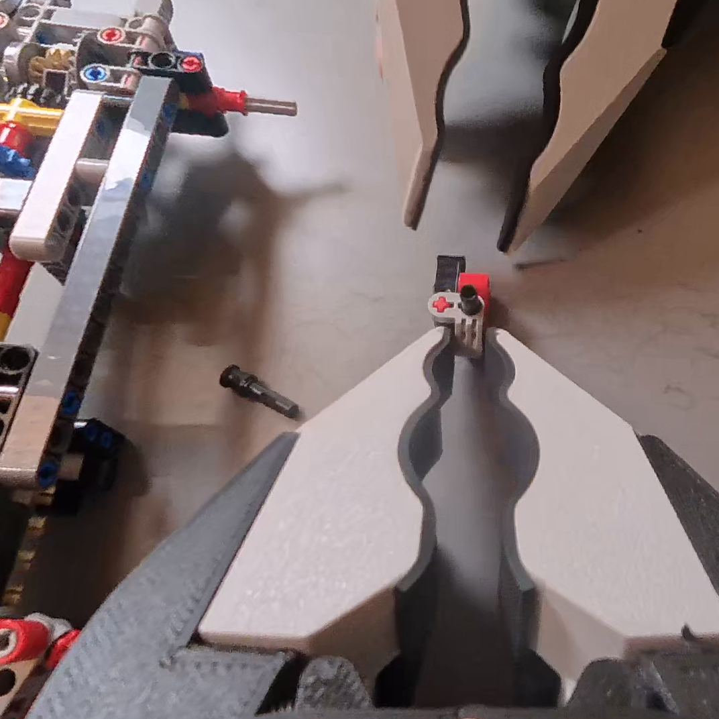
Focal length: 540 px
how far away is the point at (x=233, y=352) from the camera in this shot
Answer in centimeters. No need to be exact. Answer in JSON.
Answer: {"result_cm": 18}
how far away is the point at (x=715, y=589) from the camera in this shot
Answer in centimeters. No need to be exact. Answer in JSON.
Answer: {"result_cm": 6}
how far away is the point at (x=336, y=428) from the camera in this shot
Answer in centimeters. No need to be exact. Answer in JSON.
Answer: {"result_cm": 10}
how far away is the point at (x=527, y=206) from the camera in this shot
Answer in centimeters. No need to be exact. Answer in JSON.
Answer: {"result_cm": 14}
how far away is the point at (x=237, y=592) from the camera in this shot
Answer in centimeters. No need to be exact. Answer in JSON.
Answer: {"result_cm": 7}
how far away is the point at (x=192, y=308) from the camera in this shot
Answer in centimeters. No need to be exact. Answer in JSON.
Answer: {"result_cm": 19}
